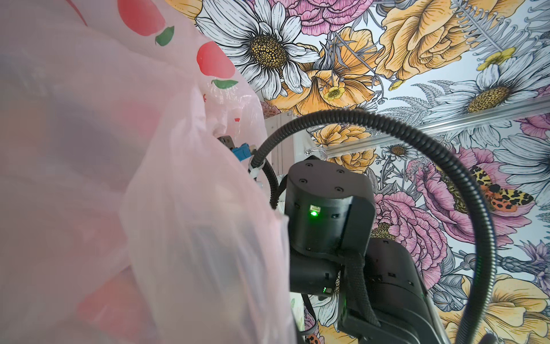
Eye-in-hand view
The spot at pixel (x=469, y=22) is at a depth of 443 millimetres.
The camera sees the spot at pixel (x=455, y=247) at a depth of 634 millimetres.
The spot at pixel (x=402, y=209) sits 740 millimetres from the camera.
